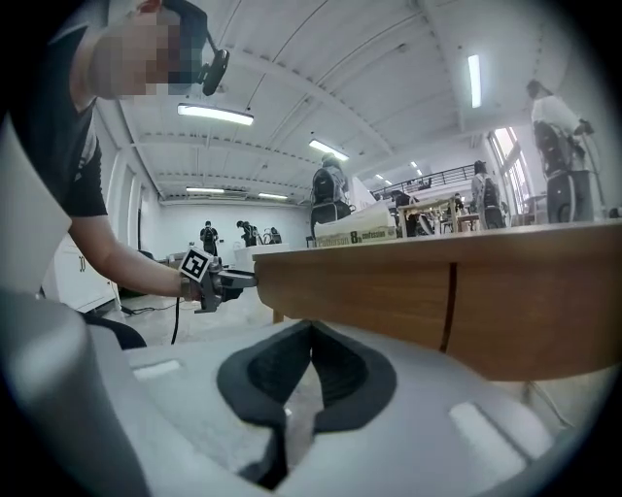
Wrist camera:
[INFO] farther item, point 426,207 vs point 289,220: point 289,220
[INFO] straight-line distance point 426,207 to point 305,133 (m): 3.06
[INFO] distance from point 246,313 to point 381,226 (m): 1.14
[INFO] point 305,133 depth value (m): 2.74
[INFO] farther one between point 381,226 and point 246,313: point 246,313
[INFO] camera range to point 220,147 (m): 2.43
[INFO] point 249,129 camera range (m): 2.34
